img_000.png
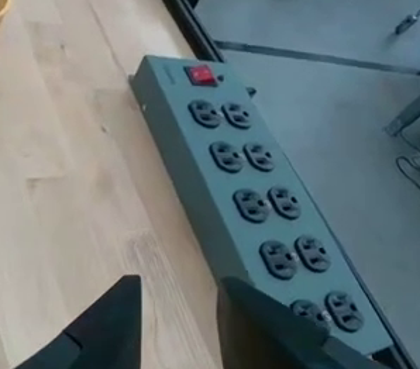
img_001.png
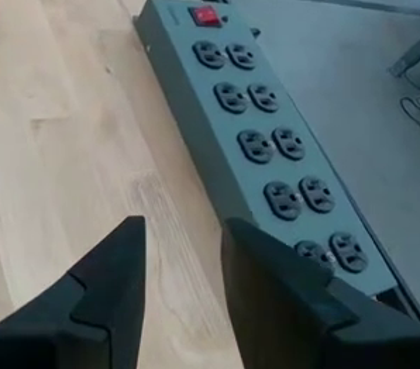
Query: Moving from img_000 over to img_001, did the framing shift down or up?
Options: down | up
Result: down
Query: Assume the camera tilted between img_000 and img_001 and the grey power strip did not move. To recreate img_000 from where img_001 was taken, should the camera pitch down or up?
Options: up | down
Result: up
